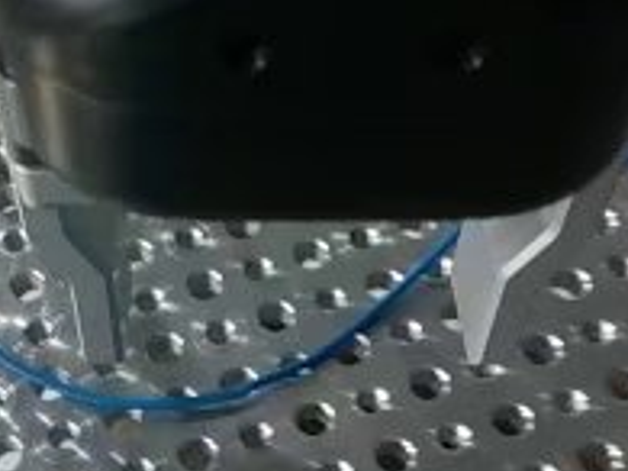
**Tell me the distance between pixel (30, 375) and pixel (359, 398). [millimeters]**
Estimated: 78 mm.

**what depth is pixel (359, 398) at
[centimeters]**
It's 23.0 cm away.

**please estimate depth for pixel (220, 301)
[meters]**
Pixel (220, 301) sits about 0.240 m away.

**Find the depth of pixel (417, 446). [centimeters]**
About 22.3 cm from the camera.

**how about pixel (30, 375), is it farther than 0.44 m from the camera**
Nope

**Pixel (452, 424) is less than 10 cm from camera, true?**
Nope

